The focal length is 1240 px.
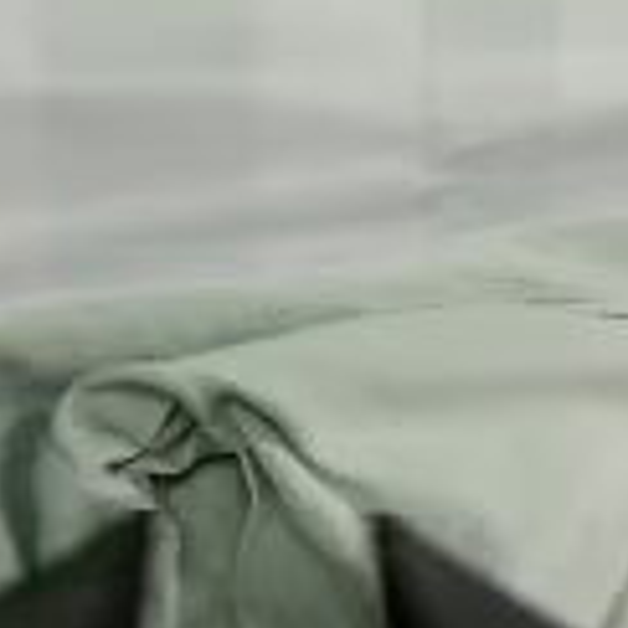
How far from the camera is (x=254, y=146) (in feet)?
0.69

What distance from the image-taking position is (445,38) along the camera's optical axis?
234 mm

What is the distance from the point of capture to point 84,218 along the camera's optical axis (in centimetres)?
19.1

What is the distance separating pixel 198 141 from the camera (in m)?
0.20

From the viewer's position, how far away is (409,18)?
22.7cm

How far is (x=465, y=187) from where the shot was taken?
24.4 cm

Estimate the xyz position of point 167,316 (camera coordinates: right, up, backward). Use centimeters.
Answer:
(-2.4, 0.0, -20.4)

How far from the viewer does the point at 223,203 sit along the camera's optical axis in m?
0.21

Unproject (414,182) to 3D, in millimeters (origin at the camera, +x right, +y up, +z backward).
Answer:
(19, 25, -235)

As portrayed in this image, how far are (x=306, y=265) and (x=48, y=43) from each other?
62 millimetres

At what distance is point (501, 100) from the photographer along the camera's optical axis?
0.25 meters

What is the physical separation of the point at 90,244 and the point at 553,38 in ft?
0.37

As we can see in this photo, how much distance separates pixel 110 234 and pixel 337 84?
52mm

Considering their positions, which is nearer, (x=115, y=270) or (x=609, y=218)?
(x=115, y=270)

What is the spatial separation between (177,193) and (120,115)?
0.02 meters

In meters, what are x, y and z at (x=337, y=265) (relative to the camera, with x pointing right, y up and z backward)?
(0.004, 0.009, -0.226)

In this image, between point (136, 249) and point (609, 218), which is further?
point (609, 218)

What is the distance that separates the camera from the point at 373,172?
8.98 inches

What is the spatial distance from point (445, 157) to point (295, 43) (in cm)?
4.2

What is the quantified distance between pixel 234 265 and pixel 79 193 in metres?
0.03
